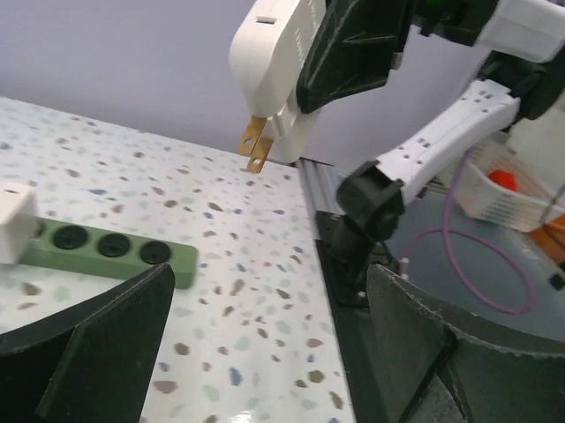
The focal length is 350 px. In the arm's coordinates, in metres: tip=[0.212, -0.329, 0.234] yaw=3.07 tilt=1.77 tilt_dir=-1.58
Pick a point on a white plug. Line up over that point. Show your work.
White plug: at (18, 220)
Where the gripper would land: below the image
Error right in the image ~ -0.205 m
Error up in the image ~ 0.147 m
Image right, in the arm's axes = (cos(yaw), sin(yaw)) = (cos(3.07), sin(3.07)) = (-0.997, 0.072)
Image up, in the arm's axes = (-sin(yaw), cos(yaw)) = (-0.072, -0.997)
Move = error right * image right + error up * image up = -0.205 * (-0.997, 0.072) + 0.147 * (-0.072, -0.997) = (0.194, -0.161) m
New position = tip + move = (0.212, -0.329) + (0.194, -0.161) = (0.406, -0.490) m
Distance to move = sqrt(0.194**2 + (-0.161)**2) = 0.252 m
Lined up before moving (within 0.02 m)? 0.252 >= 0.02, so no
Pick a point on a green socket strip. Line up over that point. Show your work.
Green socket strip: at (86, 250)
Where the gripper would land: below the image
Error right in the image ~ -0.155 m
Error up in the image ~ 0.168 m
Image right, in the arm's axes = (cos(yaw), sin(yaw)) = (cos(3.07), sin(3.07)) = (-0.997, 0.072)
Image up, in the arm's axes = (-sin(yaw), cos(yaw)) = (-0.072, -0.997)
Move = error right * image right + error up * image up = -0.155 * (-0.997, 0.072) + 0.168 * (-0.072, -0.997) = (0.142, -0.179) m
New position = tip + move = (0.212, -0.329) + (0.142, -0.179) = (0.354, -0.508) m
Distance to move = sqrt(0.142**2 + (-0.179)**2) = 0.228 m
Lined up before moving (within 0.02 m)? 0.228 >= 0.02, so no
